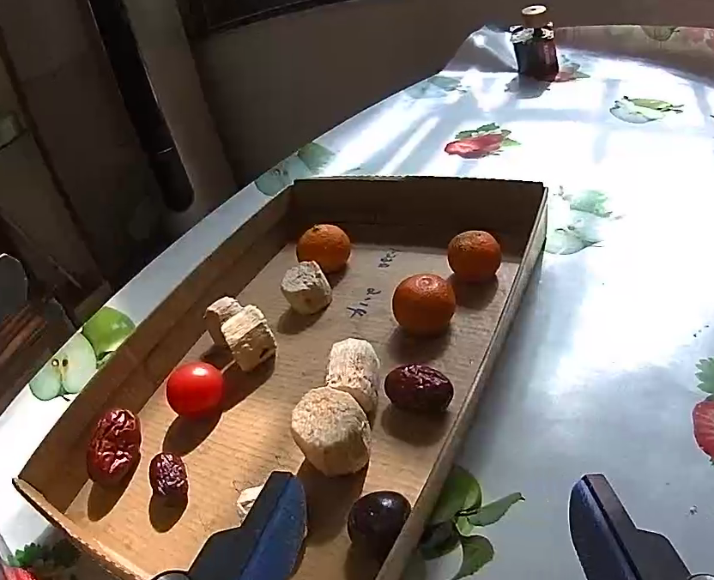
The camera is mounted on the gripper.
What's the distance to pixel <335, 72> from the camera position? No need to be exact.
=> 164 cm
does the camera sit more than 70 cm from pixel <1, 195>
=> Yep
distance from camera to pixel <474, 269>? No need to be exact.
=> 29 cm
